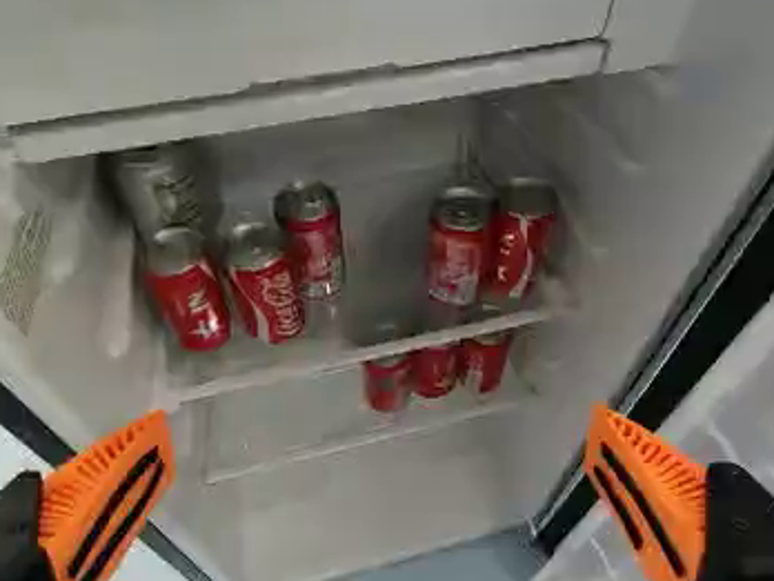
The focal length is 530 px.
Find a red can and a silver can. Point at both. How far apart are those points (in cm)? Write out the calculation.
Red can: at (183, 279), depth ≈ 41.6 cm
Silver can: at (159, 183), depth ≈ 41.9 cm
Difference across the image ≈ 7.9 cm
Depth difference = 41.9 − 41.6 = 0.3 cm
Total distance = √(difference across the image² + depth difference²) = √(7.9² + 0.3²) = 7.9 cm
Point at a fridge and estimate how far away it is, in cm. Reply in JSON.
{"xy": [681, 1], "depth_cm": 30.2}
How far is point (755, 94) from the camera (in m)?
0.28
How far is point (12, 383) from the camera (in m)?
0.27
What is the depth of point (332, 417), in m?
0.60
